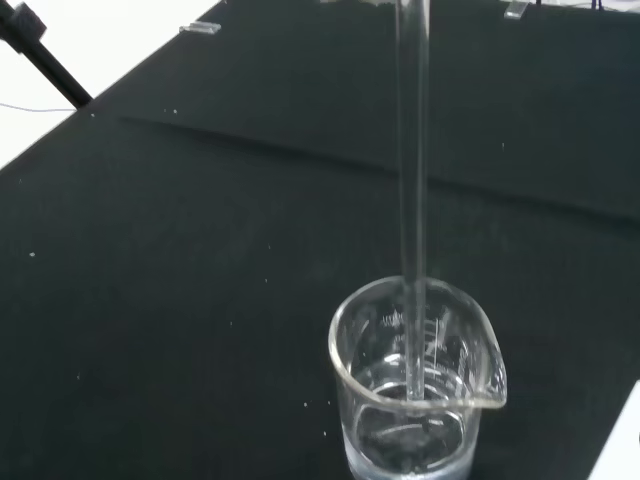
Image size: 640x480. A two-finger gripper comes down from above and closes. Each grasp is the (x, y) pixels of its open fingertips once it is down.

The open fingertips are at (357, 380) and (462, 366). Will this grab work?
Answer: No

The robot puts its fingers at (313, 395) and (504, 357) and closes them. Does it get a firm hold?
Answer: Yes

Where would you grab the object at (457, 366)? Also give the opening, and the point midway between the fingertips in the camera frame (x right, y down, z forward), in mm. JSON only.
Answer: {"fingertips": [[310, 370], [520, 381]], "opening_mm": 90, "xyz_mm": [39, 59, 267]}

